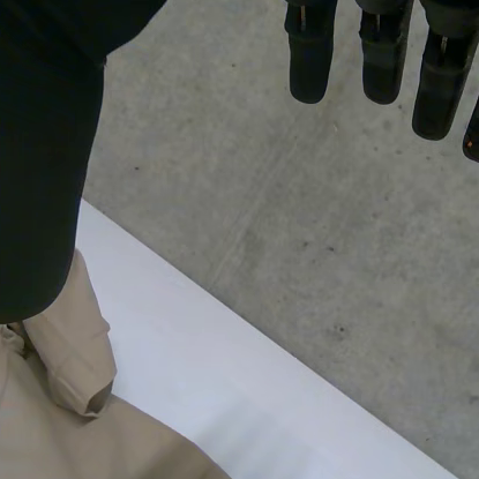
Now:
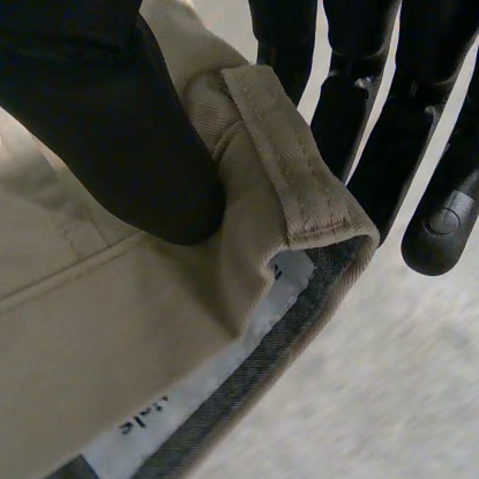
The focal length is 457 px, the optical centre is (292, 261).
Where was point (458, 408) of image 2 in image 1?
out of view
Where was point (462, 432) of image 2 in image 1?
out of view
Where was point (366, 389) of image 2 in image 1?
out of view
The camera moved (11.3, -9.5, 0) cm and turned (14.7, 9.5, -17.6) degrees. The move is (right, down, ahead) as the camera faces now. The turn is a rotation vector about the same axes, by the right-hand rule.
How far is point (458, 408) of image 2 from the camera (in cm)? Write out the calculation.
Same point in image 1: out of view, so can't triangulate
Estimated depth: about 60.3 cm
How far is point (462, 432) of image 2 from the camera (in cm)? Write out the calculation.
Same point in image 1: out of view, so can't triangulate
Estimated depth: about 59.7 cm
